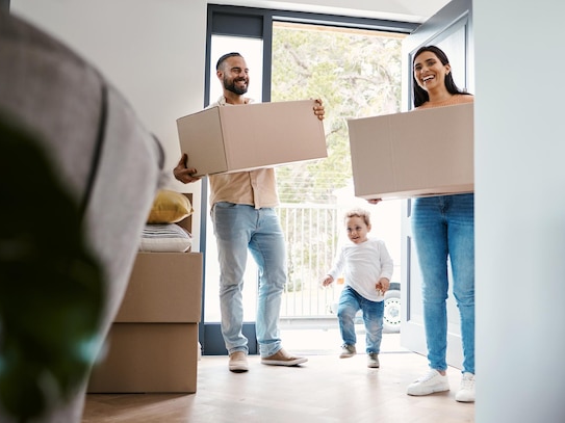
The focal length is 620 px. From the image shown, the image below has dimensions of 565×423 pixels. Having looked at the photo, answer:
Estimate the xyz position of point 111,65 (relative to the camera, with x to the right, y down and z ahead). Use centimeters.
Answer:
(-85, -73, 310)

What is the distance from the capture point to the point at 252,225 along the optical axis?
2.76m

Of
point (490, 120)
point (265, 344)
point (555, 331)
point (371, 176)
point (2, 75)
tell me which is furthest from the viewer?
point (265, 344)

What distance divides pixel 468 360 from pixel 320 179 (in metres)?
4.24

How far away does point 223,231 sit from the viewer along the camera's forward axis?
2.71 metres

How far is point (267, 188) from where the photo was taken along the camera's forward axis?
9.14 feet

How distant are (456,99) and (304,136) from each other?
0.61 meters

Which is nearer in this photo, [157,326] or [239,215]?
[157,326]

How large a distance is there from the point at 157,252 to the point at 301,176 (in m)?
4.09

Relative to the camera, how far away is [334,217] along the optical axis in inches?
208

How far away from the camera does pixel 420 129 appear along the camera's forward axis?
6.22 feet

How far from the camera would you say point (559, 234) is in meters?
1.06

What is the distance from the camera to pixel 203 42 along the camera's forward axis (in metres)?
3.17

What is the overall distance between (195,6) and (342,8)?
82 cm

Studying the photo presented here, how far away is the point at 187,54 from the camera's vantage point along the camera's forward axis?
316 cm

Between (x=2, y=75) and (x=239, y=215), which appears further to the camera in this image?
(x=239, y=215)

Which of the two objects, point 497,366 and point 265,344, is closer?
point 497,366

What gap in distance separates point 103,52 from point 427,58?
1678mm

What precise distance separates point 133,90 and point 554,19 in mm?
2373

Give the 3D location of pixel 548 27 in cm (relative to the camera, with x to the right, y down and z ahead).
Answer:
(48, -33, 110)

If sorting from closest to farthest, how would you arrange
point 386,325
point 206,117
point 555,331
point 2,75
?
point 2,75, point 555,331, point 206,117, point 386,325

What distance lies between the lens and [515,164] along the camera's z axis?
119 centimetres

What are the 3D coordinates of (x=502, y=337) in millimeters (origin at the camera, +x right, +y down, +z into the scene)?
(439, 252, 1227)
